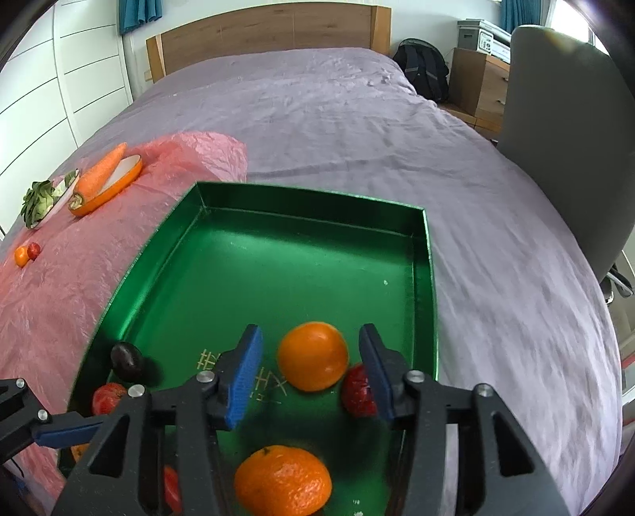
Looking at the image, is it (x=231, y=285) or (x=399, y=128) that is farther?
(x=399, y=128)

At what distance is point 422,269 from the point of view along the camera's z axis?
16.5cm

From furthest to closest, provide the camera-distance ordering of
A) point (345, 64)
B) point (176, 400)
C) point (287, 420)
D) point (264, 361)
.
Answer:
1. point (345, 64)
2. point (264, 361)
3. point (287, 420)
4. point (176, 400)

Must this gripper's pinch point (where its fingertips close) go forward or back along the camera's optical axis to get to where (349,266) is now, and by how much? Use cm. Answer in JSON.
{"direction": "forward", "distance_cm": 5.9}

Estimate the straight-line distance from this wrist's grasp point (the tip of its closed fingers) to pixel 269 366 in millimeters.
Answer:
38

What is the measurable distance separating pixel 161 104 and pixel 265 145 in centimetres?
78.0

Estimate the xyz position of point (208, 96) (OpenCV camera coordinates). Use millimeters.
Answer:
(-338, -563, 618)

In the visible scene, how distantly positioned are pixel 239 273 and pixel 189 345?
0.223 ft

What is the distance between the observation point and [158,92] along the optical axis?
82.8 cm

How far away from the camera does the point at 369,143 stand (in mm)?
332

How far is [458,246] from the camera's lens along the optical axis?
19.4cm

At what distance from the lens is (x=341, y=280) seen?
181 millimetres

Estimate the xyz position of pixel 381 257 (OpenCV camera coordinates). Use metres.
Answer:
(0.058, -0.007, 0.193)

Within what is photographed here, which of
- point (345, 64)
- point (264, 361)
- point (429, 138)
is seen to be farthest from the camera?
point (345, 64)

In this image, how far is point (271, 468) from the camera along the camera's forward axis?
0.249ft

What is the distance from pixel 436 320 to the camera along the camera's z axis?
0.412ft

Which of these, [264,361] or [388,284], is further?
[388,284]

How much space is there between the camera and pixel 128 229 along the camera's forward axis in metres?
0.21

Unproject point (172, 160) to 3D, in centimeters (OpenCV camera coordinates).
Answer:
(-19.9, -15.3, 29.1)

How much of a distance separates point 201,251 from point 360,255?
0.448ft

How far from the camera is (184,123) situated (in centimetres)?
45.5

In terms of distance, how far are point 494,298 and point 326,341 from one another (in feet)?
0.48

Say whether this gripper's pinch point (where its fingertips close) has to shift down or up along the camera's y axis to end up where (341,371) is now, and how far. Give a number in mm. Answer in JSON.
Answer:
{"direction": "down", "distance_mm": 18}

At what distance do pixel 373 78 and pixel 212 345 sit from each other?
104.2cm

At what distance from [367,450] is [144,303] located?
0.630 ft

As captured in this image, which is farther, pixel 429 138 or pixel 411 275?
pixel 429 138

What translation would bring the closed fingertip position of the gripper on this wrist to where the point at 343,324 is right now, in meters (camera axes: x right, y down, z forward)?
(0.021, 0.002, 0.029)
